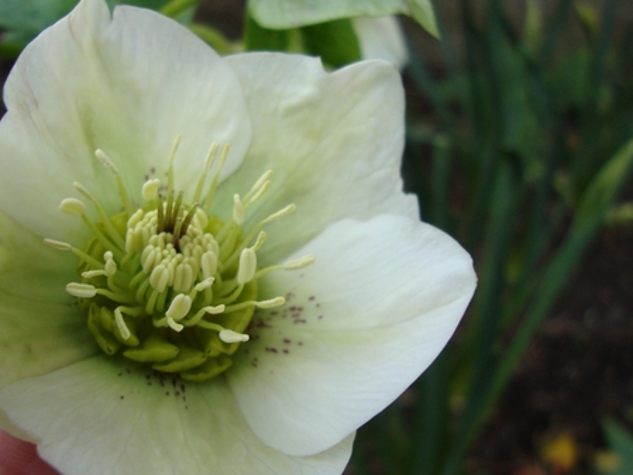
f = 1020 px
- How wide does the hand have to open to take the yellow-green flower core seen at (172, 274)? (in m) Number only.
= 0.03
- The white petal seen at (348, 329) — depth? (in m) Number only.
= 0.12
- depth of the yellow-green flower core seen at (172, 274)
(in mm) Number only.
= 117
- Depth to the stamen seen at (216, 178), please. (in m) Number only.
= 0.12
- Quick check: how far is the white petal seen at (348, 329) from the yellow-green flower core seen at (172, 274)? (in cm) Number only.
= 2
